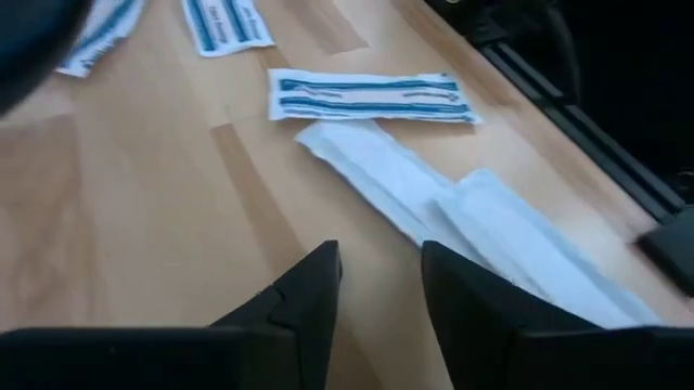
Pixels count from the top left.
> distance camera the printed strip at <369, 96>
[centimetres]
15.4 centimeters.
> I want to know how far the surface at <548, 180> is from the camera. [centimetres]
14.4 centimeters.
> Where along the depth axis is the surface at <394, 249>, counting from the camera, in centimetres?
11.8 centimeters.
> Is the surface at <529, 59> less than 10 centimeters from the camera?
No.
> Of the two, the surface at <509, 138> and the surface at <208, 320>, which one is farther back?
The surface at <509, 138>.
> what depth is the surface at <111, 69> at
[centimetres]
14.4 centimeters.
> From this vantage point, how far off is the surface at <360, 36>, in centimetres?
17.9 centimeters.
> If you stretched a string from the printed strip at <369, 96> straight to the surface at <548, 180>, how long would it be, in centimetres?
8.3 centimeters.
